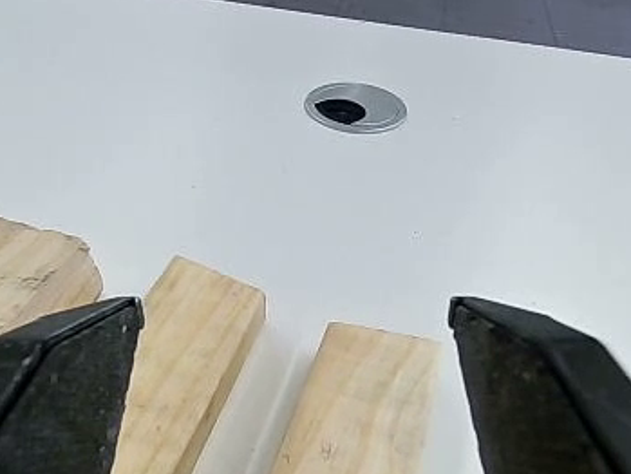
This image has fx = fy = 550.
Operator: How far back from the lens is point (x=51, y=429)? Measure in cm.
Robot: approx. 6.7 centimeters
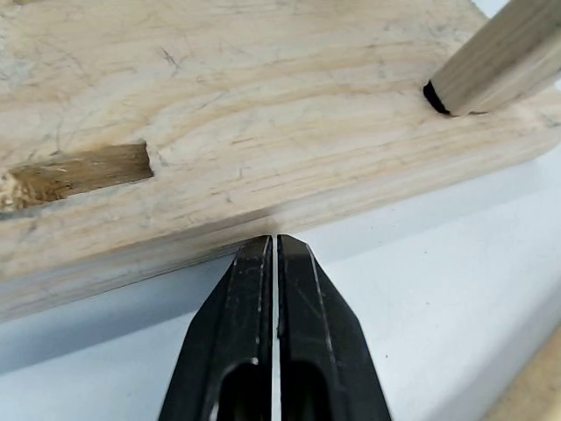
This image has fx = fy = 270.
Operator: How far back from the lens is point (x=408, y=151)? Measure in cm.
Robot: approx. 9.6 centimeters
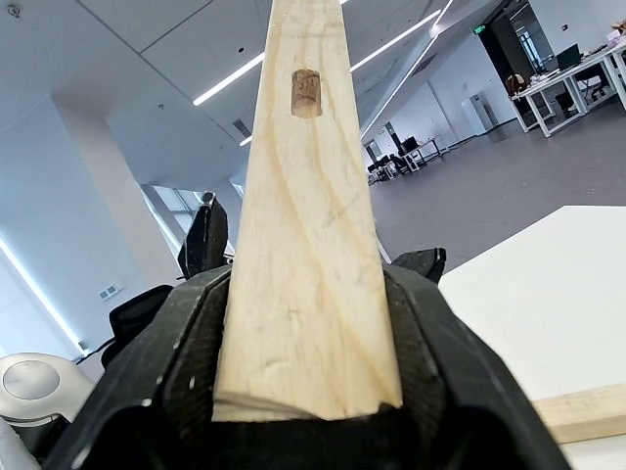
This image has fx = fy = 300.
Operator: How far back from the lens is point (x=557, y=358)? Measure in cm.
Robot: approx. 33.5 centimeters
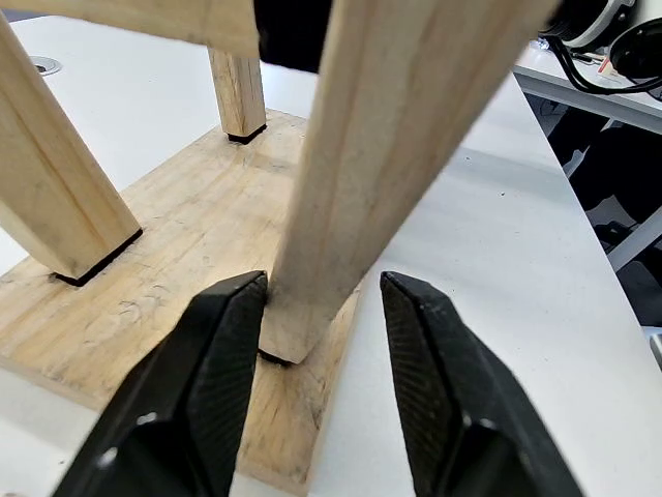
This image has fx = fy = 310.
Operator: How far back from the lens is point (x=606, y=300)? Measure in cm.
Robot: approx. 21.6 centimeters
